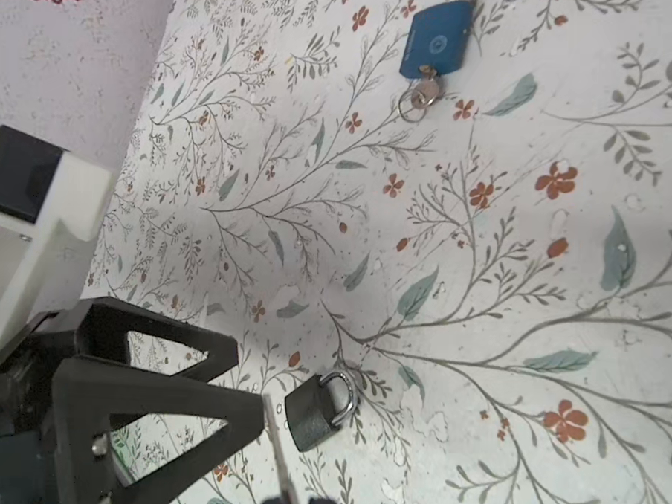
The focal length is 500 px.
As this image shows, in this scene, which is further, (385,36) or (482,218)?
(385,36)

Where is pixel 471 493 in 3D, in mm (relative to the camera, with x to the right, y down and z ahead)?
(58, 97, 222)

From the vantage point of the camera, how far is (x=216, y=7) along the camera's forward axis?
1.790 ft

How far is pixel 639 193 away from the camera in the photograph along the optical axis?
0.205 metres

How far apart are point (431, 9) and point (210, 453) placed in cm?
24.8

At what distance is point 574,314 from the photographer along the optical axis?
0.692 feet

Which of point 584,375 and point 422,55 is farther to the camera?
point 422,55

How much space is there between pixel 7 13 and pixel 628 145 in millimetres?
695

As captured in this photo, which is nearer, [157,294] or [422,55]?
[422,55]

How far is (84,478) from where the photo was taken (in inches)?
6.46

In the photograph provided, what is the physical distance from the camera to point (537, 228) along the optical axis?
23.0 cm

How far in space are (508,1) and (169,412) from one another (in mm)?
252

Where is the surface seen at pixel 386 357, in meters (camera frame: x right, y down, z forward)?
(0.026, 0.053, 0.270)

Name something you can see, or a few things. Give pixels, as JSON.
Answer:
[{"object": "thin key", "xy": [277, 452]}]

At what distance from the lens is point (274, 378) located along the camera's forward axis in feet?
1.077

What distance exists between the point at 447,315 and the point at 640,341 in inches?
3.21

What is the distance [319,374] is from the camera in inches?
11.50

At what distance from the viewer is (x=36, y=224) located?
0.188m
